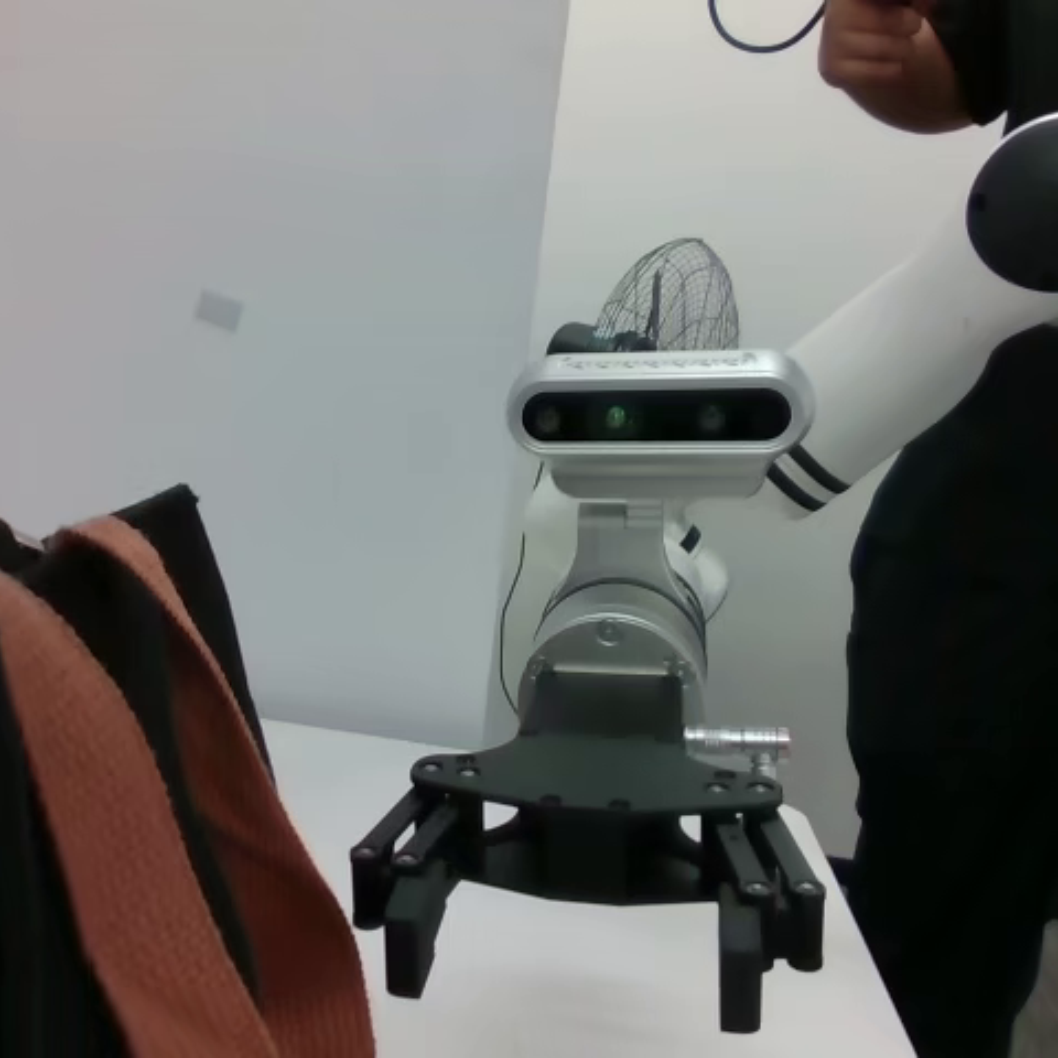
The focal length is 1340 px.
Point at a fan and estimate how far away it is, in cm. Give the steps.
Position in the image: (664, 298)
Opposite edges: (611, 294), (732, 294)
Size in pixels = 732 - 611 = 121 px
Actual size ≈ 20.7 cm
Depth = focal length * actual size / size in pixels = 1340 * 20.7 / 121 = 229.2 cm
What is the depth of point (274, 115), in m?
0.854
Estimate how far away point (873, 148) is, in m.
2.205
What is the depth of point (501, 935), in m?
0.631
